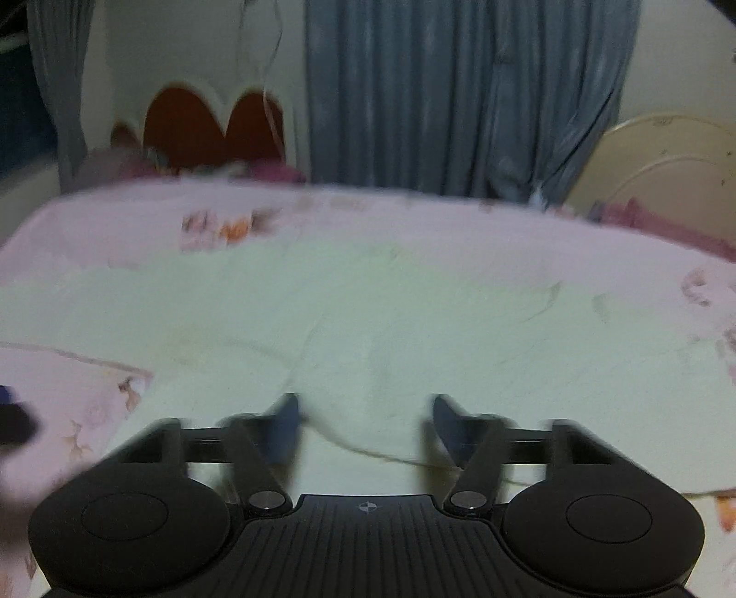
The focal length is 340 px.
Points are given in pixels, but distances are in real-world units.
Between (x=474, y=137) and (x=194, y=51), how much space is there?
4.741ft

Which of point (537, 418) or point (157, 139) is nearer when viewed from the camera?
point (537, 418)

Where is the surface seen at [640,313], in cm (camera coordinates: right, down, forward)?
(26.4, -0.5, 25.5)

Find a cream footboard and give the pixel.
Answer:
(667,160)

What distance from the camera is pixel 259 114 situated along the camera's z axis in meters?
1.316

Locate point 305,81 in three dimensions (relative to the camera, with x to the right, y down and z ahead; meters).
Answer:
(-0.276, -1.040, 1.224)

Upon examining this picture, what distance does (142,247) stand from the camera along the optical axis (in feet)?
1.105

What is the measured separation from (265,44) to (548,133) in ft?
4.276

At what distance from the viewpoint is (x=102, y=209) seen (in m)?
0.421

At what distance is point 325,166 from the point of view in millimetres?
1398

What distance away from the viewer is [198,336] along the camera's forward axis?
233 millimetres

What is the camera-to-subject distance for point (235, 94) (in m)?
1.283

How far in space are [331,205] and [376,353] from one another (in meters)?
0.250

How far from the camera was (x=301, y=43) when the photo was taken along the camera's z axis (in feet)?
3.687

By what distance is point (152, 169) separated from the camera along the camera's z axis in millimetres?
1351

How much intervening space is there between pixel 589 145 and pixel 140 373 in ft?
5.043

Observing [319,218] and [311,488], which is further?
[319,218]

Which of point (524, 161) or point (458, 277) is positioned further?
point (524, 161)
